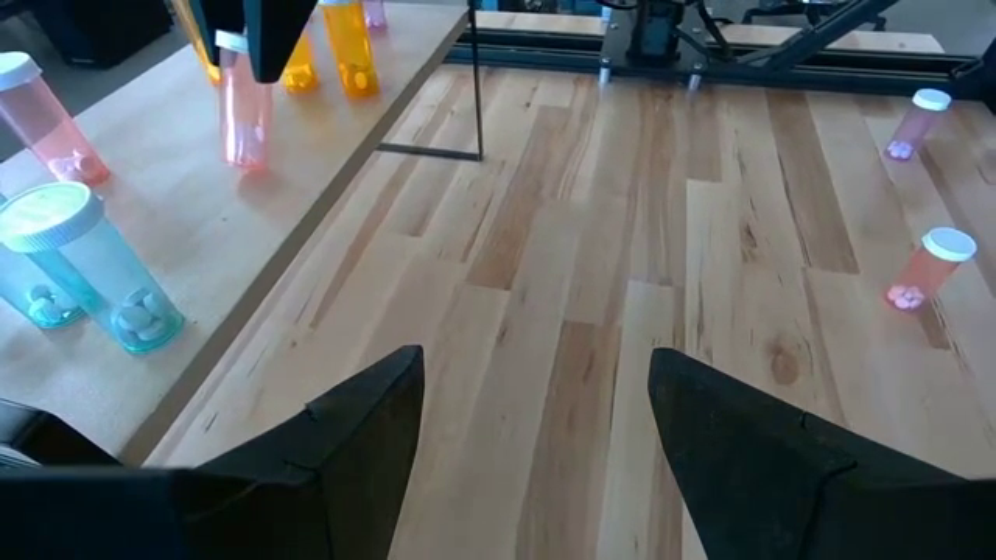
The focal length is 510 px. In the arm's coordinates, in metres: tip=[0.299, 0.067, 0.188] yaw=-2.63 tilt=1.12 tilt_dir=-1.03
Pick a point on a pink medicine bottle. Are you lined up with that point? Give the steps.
Pink medicine bottle: pixel (950, 248)
Spot straight below the gripper: below the picture
Offset right in the picture ~ 0.276 m
Offset up in the picture ~ 0.183 m
Picture right, in the arm's axes = (cos(yaw), sin(yaw)) = (cos(-2.63), sin(-2.63)) = (-0.872, -0.490)
Picture up, in the arm's axes = (-sin(yaw), cos(yaw)) = (0.490, -0.872)
Move = offset right * picture right + offset up * picture up = 0.276 * (-0.872, -0.490) + 0.183 * (0.490, -0.872) = (-0.151, -0.295) m
New position = tip + move = (0.299, 0.067) + (-0.151, -0.295) = (0.148, -0.228) m
Distance to move = sqrt((-0.151)**2 + (-0.295)**2) = 0.331 m
Lined up (within 0.02 m)? 0.331 >= 0.02, so no
